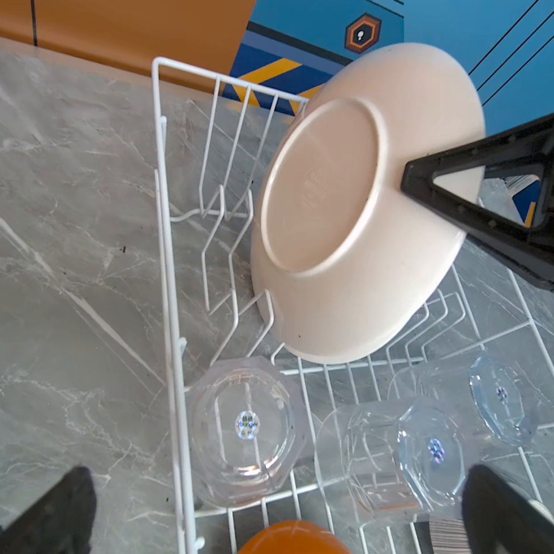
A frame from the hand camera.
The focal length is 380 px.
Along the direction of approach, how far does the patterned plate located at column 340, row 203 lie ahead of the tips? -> 17.2 centimetres
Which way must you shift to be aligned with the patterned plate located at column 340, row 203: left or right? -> right
